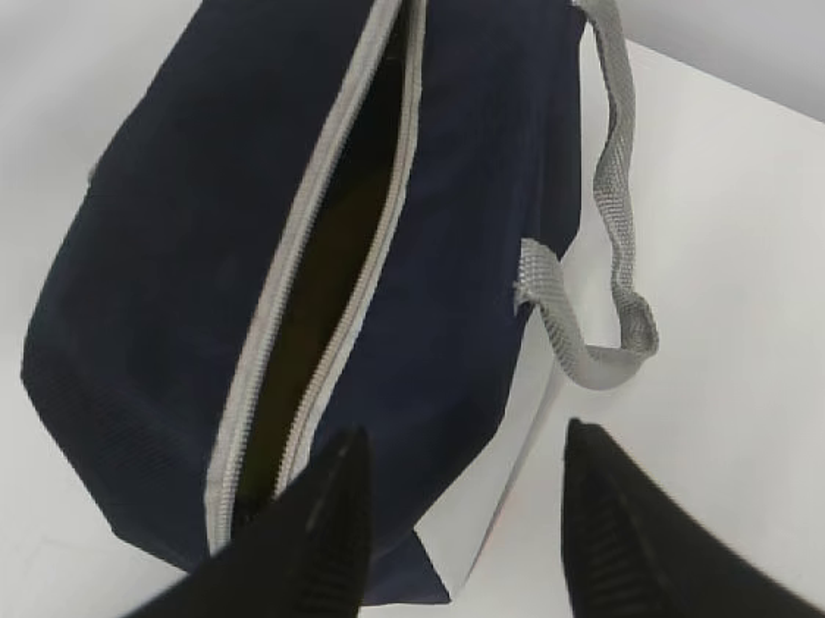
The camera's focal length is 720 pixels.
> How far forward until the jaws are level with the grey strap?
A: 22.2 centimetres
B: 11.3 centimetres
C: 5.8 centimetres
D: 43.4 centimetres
B
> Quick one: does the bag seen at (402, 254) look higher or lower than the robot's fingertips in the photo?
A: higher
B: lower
A
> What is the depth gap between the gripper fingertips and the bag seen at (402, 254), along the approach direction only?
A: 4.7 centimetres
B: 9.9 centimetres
B
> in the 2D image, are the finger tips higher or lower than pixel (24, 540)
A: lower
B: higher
B
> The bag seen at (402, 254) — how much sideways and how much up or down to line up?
Left 1.6 centimetres / up 0.5 centimetres.
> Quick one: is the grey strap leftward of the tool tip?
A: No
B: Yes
A
